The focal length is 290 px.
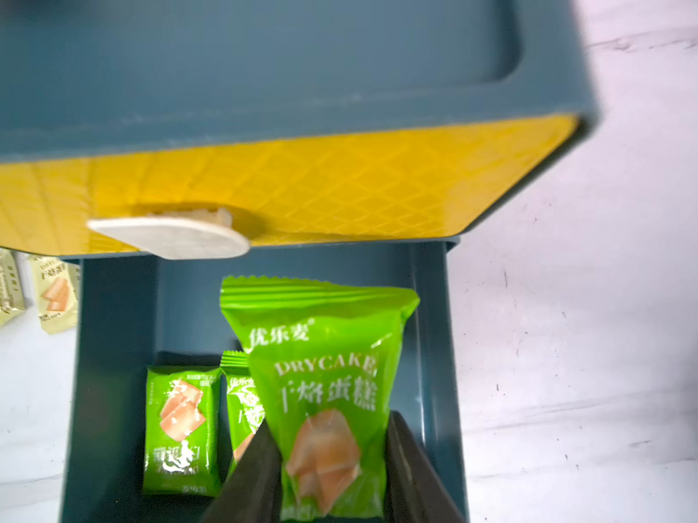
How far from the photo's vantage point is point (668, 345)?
0.814 ft

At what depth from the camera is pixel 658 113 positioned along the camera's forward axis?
29.0 centimetres

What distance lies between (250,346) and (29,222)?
0.079 meters

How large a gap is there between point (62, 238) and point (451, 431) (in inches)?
7.85

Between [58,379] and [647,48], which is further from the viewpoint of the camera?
[647,48]

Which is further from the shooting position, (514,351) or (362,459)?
(514,351)

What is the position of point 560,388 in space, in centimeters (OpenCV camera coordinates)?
(17.0, 9.5, 24.5)

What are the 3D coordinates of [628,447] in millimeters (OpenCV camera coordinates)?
(214, 133, 235)

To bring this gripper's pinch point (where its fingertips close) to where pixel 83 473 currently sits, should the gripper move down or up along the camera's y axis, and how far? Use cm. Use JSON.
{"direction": "down", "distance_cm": 5.4}

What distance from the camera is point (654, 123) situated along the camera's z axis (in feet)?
0.943

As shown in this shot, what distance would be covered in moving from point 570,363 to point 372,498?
24.8 cm

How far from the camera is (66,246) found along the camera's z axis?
4.35 inches

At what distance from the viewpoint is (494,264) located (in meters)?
0.267

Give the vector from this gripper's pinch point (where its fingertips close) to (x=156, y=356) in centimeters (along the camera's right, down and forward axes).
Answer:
(-13.4, 1.2, 10.7)

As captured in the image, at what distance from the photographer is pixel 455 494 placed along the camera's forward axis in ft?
0.530

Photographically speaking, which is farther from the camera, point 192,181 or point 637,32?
point 637,32

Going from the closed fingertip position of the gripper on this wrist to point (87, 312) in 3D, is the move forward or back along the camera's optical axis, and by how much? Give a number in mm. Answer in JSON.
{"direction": "forward", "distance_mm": 57}

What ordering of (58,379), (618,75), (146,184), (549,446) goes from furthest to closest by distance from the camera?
(618,75) → (58,379) → (549,446) → (146,184)

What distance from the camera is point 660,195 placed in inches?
10.75

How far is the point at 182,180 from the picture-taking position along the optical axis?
0.063m

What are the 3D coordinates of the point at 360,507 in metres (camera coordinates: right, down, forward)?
(0.003, 0.058, 0.074)

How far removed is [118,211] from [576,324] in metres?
0.315

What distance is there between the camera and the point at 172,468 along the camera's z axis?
178mm

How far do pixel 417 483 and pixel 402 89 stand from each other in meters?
0.075

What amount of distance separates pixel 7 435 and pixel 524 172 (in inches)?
17.01

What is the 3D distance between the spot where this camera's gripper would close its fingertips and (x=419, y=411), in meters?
0.132

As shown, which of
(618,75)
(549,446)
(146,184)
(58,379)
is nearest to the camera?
(146,184)
